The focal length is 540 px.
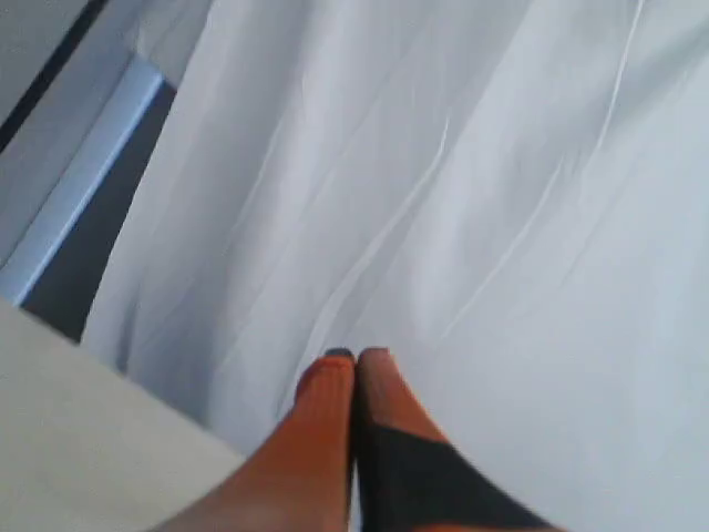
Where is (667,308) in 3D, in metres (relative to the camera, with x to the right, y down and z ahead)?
(0.458, 0.099, 0.802)

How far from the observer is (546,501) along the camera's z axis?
84.8cm

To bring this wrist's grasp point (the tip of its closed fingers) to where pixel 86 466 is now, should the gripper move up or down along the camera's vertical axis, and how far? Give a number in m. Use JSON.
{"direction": "down", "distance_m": 0.172}

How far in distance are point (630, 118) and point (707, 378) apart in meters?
0.399

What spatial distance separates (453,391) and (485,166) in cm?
34.1

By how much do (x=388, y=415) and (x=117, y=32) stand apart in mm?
892

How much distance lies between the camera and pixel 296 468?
0.235 ft

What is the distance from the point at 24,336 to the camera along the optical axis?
2.097ft

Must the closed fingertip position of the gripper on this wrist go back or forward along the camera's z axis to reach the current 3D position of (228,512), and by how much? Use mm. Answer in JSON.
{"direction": "back", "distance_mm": 59}

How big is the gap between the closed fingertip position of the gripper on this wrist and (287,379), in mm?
737

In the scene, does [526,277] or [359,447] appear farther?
[526,277]

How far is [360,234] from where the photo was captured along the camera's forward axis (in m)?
0.794

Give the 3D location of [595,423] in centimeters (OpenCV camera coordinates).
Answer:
(36.6, 27.7, 83.2)

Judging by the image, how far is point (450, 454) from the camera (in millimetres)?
77

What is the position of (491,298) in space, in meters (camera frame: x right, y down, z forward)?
(0.205, 0.086, 0.809)

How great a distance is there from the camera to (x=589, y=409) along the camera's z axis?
830 mm

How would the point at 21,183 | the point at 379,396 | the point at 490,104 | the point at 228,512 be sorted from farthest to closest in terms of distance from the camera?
the point at 21,183 > the point at 490,104 > the point at 379,396 > the point at 228,512

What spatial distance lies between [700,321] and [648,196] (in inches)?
7.93

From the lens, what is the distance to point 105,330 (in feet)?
2.628

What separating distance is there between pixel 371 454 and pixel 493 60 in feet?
2.466

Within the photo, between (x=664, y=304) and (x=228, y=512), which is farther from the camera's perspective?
(x=664, y=304)

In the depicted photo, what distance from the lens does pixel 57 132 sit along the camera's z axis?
85.6cm

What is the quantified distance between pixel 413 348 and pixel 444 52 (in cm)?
42.7

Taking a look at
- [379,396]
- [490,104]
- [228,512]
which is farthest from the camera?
[490,104]

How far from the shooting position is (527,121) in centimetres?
76.6

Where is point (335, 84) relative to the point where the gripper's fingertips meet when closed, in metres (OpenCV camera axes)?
(-0.027, -0.247, 0.633)

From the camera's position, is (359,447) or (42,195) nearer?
(359,447)
